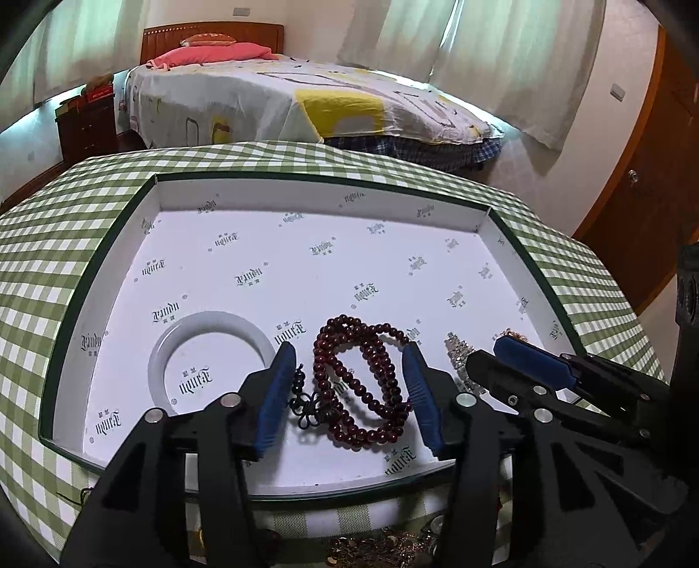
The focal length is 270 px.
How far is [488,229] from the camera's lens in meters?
0.259

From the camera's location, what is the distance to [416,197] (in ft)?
0.775

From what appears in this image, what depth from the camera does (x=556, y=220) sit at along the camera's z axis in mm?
1267

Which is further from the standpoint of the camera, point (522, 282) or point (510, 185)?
point (510, 185)

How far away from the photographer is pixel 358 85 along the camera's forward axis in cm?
58.5

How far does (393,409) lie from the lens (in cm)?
12.1

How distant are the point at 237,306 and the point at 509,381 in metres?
0.152

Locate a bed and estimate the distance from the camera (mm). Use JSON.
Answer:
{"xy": [284, 101], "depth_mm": 342}

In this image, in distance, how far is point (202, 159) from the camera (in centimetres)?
26.6

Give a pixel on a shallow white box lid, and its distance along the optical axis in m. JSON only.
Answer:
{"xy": [280, 188], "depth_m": 0.207}

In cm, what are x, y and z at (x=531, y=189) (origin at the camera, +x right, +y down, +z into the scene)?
(110.3, -56.0, 129.9)

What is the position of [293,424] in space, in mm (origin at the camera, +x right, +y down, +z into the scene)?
(-27, 67, 113)

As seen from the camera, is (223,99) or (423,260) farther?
(223,99)

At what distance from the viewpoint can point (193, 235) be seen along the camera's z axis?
178 millimetres

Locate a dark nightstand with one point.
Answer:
(85, 127)

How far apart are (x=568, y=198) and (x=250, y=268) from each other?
1.749 meters

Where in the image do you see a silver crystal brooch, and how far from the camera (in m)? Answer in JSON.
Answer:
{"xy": [459, 354], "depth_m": 0.155}

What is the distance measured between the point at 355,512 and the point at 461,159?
1.232 meters

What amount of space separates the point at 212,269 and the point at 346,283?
0.092 meters

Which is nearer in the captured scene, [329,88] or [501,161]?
[329,88]

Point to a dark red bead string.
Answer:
[376, 393]

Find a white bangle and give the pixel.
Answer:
(175, 345)

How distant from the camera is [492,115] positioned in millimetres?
1162
